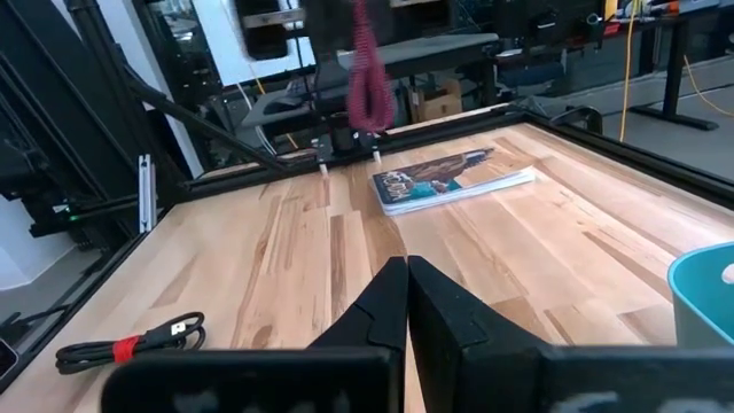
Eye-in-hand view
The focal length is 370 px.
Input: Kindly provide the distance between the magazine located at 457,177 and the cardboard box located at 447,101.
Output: Around 280.6 centimetres
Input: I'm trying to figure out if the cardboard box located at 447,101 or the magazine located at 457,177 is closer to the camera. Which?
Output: The magazine
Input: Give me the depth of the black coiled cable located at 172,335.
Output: Around 32.9 centimetres
